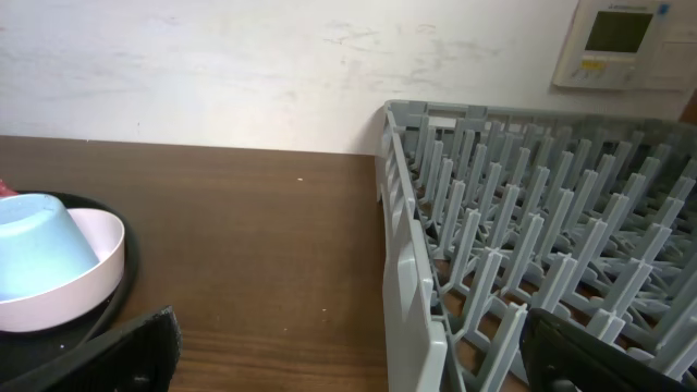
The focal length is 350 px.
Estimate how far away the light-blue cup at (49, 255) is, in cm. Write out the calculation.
Physical size ≈ 7.4 cm
Edges: (49, 195), (49, 290)
Size in pixels = 290 − 195 = 95 px
Depth = focal length × physical size ÷ size in pixels = 350 × 7.4 ÷ 95 = 27.3 cm
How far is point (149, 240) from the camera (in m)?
0.39
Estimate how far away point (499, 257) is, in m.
0.25
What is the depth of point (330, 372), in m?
0.27
